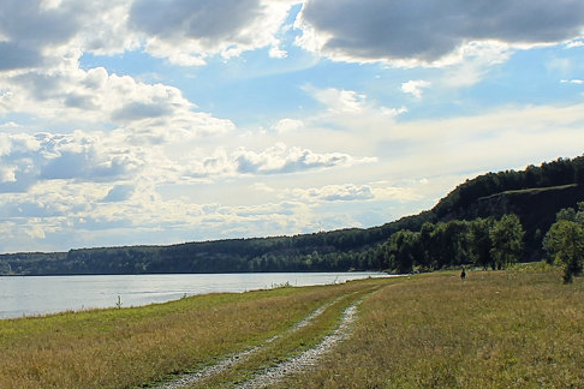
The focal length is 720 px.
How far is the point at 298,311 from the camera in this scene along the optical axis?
45.0m

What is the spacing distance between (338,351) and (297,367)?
10.8ft

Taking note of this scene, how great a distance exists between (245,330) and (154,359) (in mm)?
9434

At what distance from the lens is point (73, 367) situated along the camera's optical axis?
871 inches

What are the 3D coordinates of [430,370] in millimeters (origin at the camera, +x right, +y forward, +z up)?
(3215, 19644, -4363)

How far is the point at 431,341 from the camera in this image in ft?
83.5

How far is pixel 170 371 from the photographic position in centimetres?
2176

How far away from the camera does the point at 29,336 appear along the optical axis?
123 feet

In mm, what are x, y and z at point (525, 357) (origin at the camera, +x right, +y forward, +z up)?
(5756, 21049, -4190)

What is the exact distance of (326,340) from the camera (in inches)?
1165

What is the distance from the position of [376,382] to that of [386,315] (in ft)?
66.5

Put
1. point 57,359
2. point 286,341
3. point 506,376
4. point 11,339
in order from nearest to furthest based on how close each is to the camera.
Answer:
point 506,376 → point 57,359 → point 286,341 → point 11,339

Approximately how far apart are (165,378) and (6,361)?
7.84 metres

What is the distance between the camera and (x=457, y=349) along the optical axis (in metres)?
23.1

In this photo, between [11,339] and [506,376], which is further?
[11,339]

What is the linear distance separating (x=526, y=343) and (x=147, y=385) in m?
11.2

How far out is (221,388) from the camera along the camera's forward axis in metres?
19.1

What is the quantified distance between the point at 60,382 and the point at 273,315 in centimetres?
2234

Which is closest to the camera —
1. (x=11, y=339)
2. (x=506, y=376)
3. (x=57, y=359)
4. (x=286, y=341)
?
(x=506, y=376)

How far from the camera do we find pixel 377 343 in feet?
84.6

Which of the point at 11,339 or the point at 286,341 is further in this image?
the point at 11,339

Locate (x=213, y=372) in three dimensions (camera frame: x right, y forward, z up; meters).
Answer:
(-2.43, 21.76, -5.28)
